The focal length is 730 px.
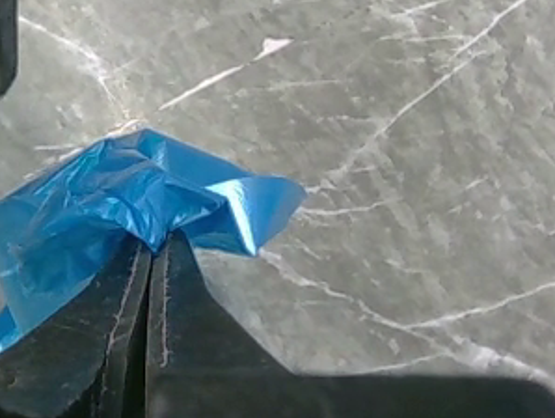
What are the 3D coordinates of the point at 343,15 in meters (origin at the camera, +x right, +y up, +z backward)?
(0.044, 0.129, -0.492)

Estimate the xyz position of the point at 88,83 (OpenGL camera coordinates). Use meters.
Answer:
(-0.121, 0.081, -0.457)

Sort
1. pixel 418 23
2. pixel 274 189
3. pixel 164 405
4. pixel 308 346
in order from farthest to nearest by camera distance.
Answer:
1. pixel 418 23
2. pixel 308 346
3. pixel 274 189
4. pixel 164 405

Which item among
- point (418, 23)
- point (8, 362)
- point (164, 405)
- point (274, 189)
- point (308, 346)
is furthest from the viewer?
point (418, 23)

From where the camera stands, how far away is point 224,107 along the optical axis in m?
0.469

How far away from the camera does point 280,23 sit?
19.06 inches

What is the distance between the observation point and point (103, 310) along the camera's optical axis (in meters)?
0.098

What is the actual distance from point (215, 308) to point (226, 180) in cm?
6.1

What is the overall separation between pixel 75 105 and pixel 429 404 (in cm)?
44.6

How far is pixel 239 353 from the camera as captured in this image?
86 mm

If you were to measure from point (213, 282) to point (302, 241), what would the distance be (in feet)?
0.202

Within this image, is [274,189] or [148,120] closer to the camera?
[274,189]

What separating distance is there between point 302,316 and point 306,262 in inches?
1.30

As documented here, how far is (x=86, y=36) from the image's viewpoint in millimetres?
461

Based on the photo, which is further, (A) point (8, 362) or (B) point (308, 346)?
(B) point (308, 346)

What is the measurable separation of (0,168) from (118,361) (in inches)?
15.39

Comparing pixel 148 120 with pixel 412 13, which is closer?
pixel 148 120

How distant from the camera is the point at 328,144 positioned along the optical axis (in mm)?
478

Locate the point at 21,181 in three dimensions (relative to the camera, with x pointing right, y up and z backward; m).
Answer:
(-0.159, 0.016, -0.440)

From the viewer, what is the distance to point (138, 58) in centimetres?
46.4

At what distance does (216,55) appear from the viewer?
0.474m

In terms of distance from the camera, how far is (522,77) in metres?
0.507
